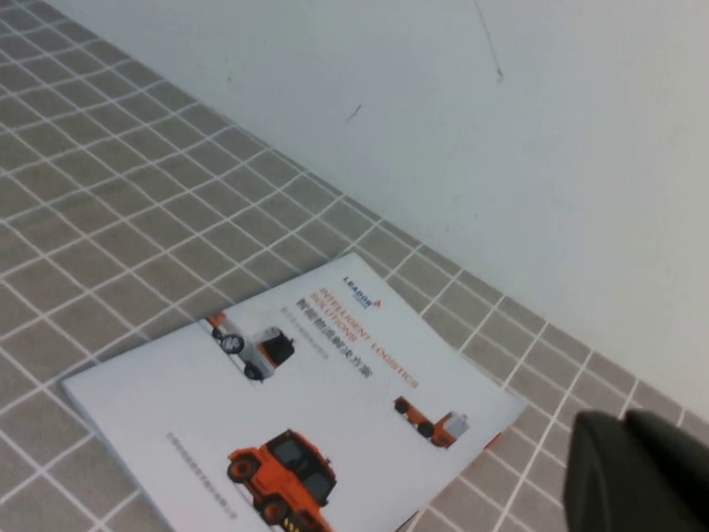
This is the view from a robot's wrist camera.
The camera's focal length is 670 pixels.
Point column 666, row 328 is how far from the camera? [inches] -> approximately 22.6 in
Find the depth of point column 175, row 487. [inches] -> approximately 15.7 in
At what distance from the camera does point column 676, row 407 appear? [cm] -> approximately 60.8 cm
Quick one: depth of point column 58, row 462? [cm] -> approximately 38.7 cm
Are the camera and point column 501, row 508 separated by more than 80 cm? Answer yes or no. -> no
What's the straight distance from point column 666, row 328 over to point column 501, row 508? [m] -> approximately 0.226 m
